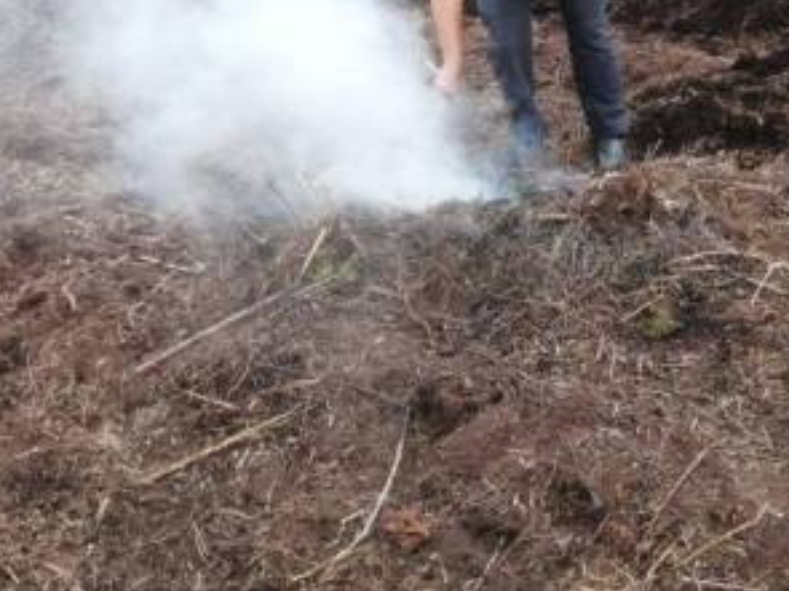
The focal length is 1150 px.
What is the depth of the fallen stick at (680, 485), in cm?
289.3
